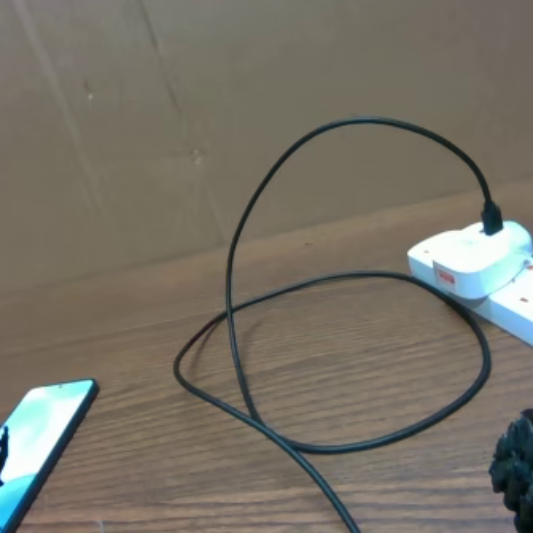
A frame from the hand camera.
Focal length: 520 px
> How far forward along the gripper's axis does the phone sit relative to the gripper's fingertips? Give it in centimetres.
about 25.1 centimetres
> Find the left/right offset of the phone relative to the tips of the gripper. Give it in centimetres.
18.4 centimetres to the left
